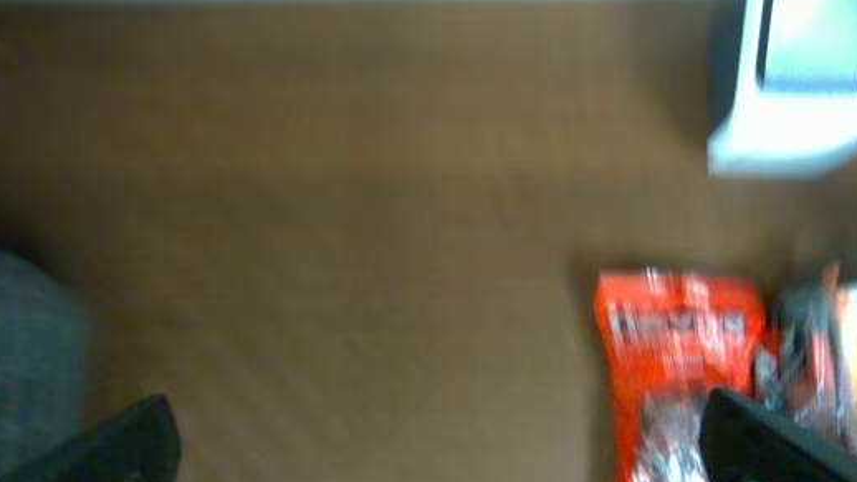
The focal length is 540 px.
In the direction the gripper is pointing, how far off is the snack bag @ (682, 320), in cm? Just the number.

22.6

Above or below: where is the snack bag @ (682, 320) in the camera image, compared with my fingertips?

above

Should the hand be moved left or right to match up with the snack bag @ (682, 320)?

right

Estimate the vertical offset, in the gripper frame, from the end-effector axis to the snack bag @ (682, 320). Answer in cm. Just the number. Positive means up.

-13.9

